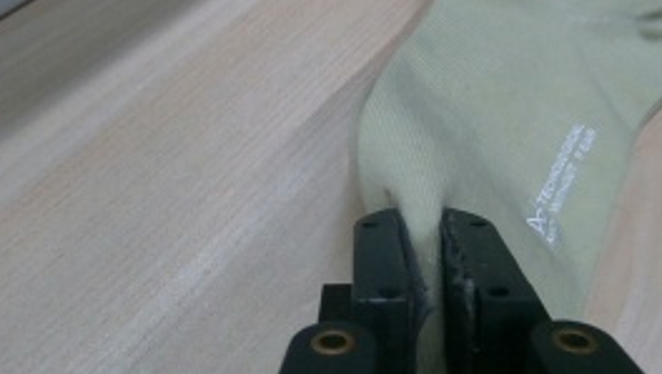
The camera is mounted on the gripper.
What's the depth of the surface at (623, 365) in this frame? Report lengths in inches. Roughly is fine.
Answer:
2 inches
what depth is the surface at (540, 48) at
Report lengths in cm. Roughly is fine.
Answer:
17 centimeters
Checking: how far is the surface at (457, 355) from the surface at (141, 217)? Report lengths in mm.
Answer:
95 millimeters
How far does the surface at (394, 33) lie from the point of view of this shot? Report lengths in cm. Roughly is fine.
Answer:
18 centimeters
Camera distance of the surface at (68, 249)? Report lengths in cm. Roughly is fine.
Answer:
14 centimeters
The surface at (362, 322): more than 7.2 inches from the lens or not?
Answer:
no
